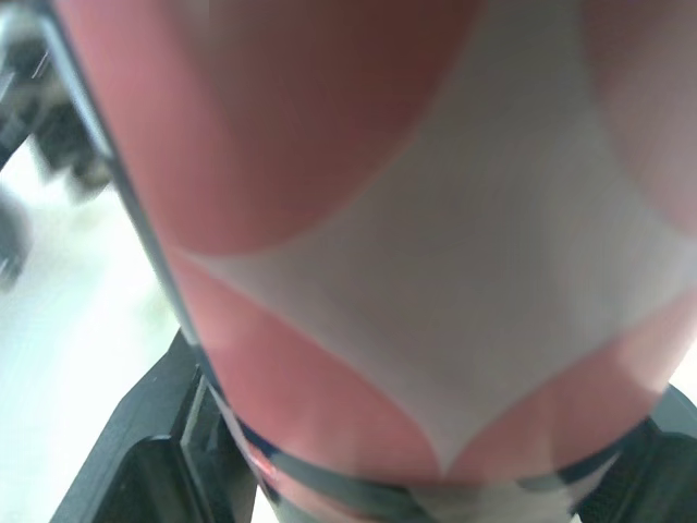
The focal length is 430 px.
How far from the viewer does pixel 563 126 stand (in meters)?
0.037

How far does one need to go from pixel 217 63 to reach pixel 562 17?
27 millimetres

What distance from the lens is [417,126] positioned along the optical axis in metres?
0.036

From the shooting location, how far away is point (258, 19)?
0.032 m

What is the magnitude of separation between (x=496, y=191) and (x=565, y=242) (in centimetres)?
1.0

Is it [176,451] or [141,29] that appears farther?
[176,451]

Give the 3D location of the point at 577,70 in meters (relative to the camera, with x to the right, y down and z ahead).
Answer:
(0.019, -0.016, 0.035)

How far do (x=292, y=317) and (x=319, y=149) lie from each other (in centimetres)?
2.0

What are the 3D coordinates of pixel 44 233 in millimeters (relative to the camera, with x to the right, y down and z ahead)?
(-170, -18, 232)

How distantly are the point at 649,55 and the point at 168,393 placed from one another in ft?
0.228

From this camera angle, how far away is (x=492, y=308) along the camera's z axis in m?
0.046

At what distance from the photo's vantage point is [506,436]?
5.8 centimetres

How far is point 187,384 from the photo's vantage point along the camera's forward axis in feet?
0.210

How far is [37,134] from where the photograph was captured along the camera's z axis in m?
0.162

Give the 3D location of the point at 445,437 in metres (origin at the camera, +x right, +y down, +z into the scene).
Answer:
(0.013, 0.023, 0.057)

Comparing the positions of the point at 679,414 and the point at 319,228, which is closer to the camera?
the point at 319,228

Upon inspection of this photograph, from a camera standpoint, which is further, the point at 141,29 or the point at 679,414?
the point at 679,414

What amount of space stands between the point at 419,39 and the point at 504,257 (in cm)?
2.2

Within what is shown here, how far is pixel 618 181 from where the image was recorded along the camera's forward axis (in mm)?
41

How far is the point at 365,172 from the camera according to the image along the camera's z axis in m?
0.038
